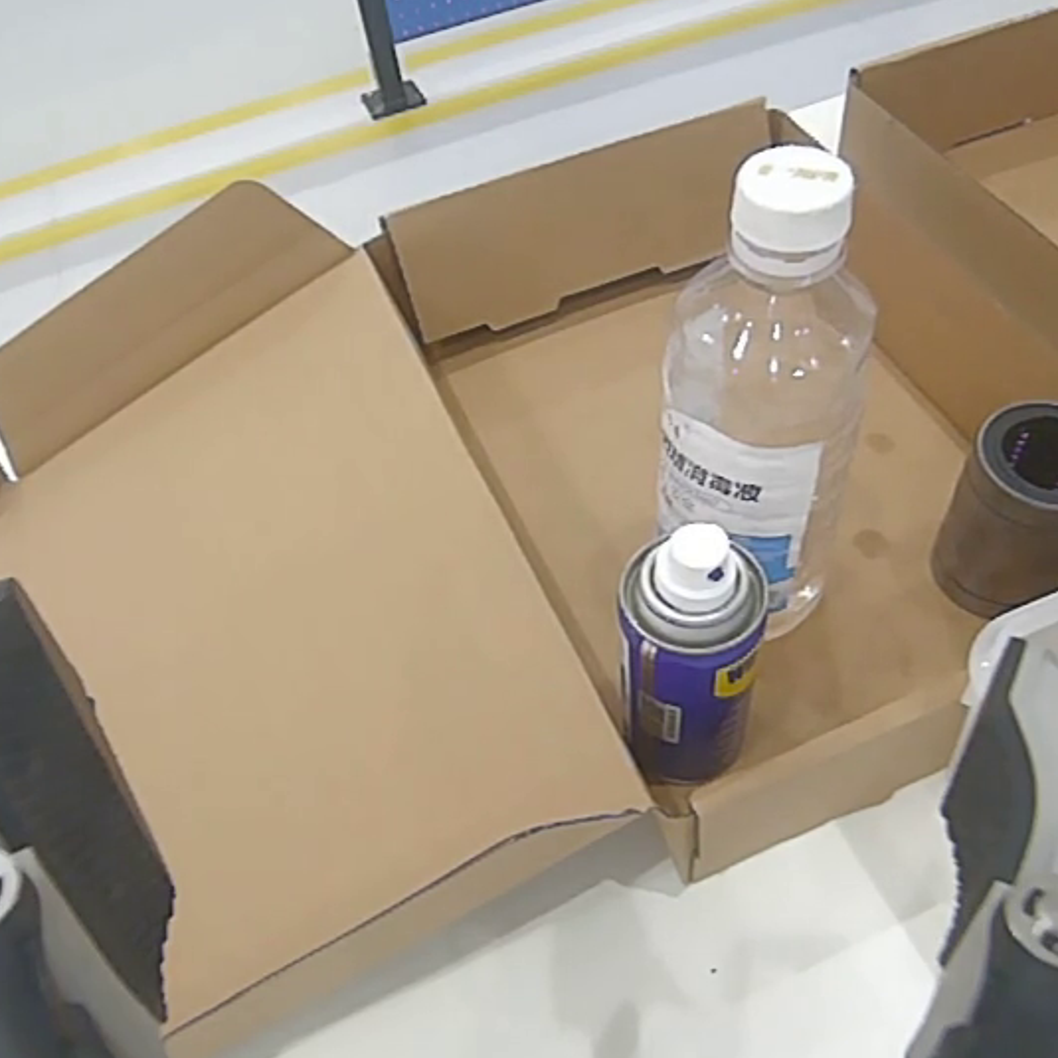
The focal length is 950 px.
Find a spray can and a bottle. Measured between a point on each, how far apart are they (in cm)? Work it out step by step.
Spray can: pixel (693, 600), depth ≈ 26.4 cm
Bottle: pixel (772, 333), depth ≈ 26.2 cm
Gap in the image plane ≈ 7.7 cm
Depth gap = 26.4 - 26.2 = 0.2 cm
Straight-line distance = √(gap in the image plane² + depth gap²) = √(7.7² + 0.2²) = 7.7 cm
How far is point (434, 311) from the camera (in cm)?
46.5
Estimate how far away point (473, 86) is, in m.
2.21
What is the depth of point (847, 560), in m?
0.39
